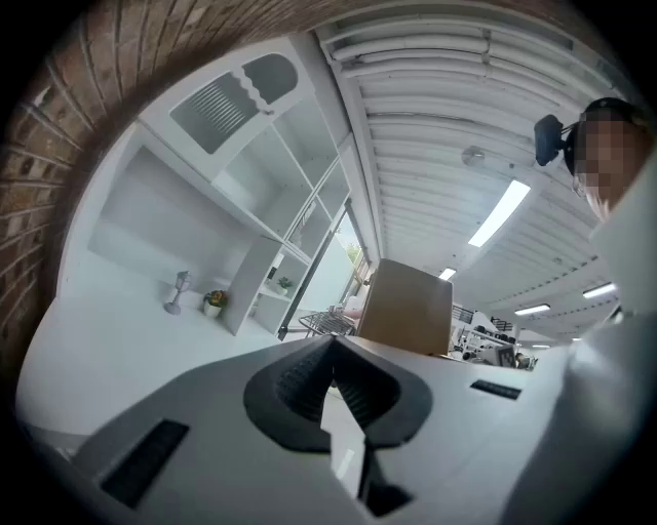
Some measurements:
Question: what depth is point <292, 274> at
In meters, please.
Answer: 0.964 metres

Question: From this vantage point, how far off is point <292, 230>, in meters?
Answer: 0.746 metres

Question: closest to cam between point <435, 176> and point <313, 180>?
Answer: point <313, 180>

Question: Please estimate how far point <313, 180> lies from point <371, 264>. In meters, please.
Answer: 4.314 metres

